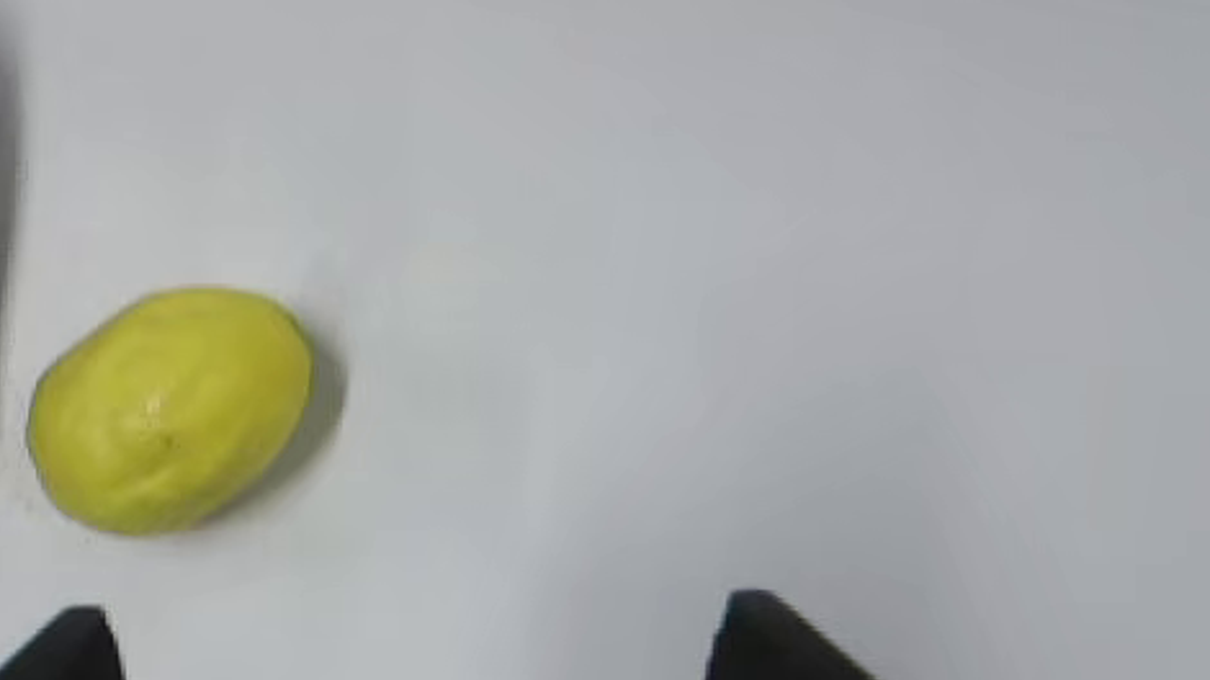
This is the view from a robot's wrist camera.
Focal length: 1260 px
Prompt: I'm about to grab the lemon @ (166,410). How wide is it (centimetres)? Round it.
Response: 8 cm

Prompt: Looking at this photo, what's the depth of the lemon @ (166,410) (centimetres)? Round it.
Response: 32 cm

